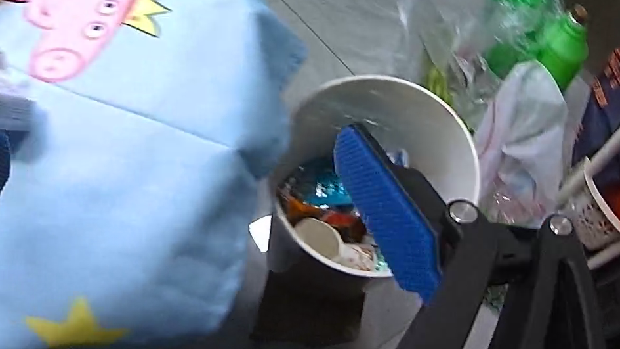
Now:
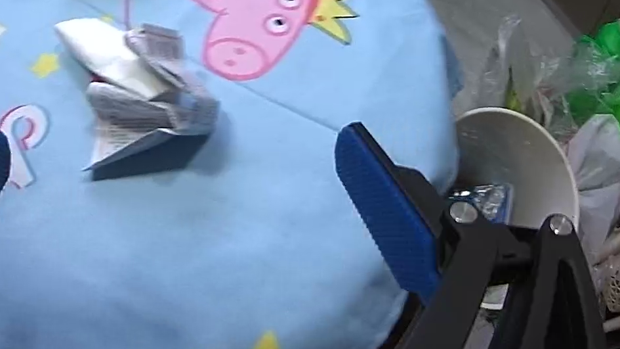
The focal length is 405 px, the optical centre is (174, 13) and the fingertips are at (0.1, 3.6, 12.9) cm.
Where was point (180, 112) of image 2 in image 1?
out of view
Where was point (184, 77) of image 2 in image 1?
out of view
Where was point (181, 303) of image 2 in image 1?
[7, 272]
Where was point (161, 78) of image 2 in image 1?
out of view
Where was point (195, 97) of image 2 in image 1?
out of view
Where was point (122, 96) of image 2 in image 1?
out of view
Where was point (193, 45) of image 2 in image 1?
[21, 58]
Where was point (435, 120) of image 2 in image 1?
[242, 92]
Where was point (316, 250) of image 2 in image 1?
[116, 221]
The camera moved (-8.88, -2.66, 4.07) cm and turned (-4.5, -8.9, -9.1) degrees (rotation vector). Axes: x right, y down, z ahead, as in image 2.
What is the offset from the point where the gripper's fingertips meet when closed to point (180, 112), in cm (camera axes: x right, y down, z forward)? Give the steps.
In image 1: out of view, so can't triangulate
Depth by eye: about 20.1 cm
Right of the camera = (x - centre x) * depth / focal length = (180 - 174) * 20.1 / 405 = 0.3 cm
Down from the camera = (y - centre y) * depth / focal length = (112 - 13) * 20.1 / 405 = 4.9 cm
Offset = (right, down, depth) - fingertips = (0.3, 4.9, 20.1) - (0.1, 3.6, 12.9) = (0.2, 1.3, 7.2) cm
Between the fingers? no
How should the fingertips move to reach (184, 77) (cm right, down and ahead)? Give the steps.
In image 1: out of view, so can't triangulate
Depth by eye: about 21.8 cm
Right of the camera = (x - centre x) * depth / focal length = (184 - 174) * 21.8 / 405 = 0.5 cm
Down from the camera = (y - centre y) * depth / focal length = (77 - 13) * 21.8 / 405 = 3.4 cm
Offset = (right, down, depth) - fingertips = (0.5, 3.4, 21.8) - (0.1, 3.6, 12.9) = (0.4, -0.2, 8.9) cm
Between the fingers? no
